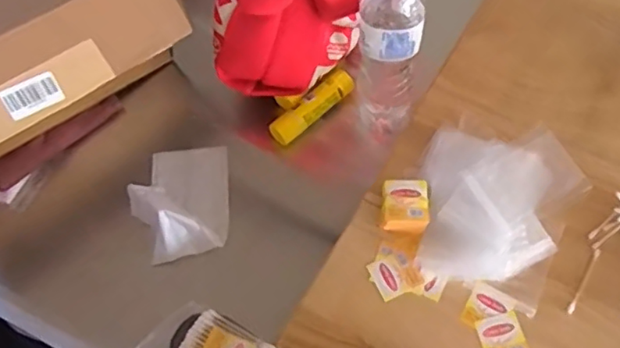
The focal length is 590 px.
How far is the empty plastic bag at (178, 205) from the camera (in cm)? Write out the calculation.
Edges: (178, 150), (178, 260)
Real size ~ 11.7 cm
Size in pixels = 260 - 150 = 110 px
Depth = focal length * real size / size in pixels = 590 * 11.7 / 110 = 62.8 cm
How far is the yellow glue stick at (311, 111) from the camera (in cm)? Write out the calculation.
Edges: (270, 135), (347, 71)
Real size ~ 11.7 cm
Size in pixels = sqrt((347 - 270)**2 + (135 - 71)**2) = 100 px
Depth = focal length * real size / size in pixels = 590 * 11.7 / 100 = 69.0 cm
